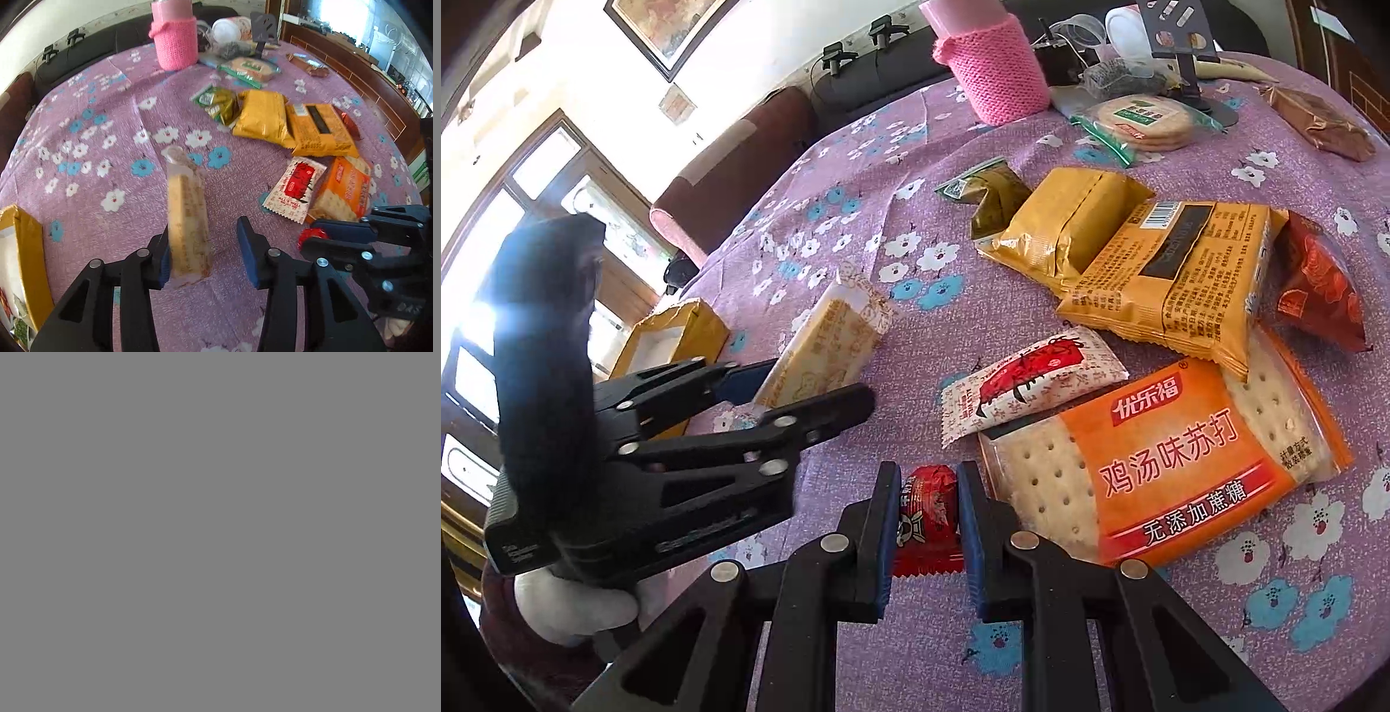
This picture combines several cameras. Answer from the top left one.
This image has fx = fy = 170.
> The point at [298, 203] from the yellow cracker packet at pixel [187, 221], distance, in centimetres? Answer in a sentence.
The estimated distance from the yellow cracker packet at pixel [187, 221] to the point at [298, 203] is 9.0 centimeters.
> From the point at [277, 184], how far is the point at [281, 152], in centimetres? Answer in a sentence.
The distance of the point at [277, 184] from the point at [281, 152] is about 4.3 centimeters.
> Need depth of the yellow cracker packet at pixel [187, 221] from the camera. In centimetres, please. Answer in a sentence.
Relative to the camera, the yellow cracker packet at pixel [187, 221] sits at a depth of 9.4 centimeters.
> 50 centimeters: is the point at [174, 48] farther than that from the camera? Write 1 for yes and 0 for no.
0
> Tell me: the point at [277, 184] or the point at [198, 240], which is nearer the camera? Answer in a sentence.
When the point at [277, 184] and the point at [198, 240] are compared by distance to the camera, the closer is the point at [198, 240].
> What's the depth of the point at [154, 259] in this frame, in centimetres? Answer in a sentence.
The point at [154, 259] appears at a camera distance of 7.2 centimeters.
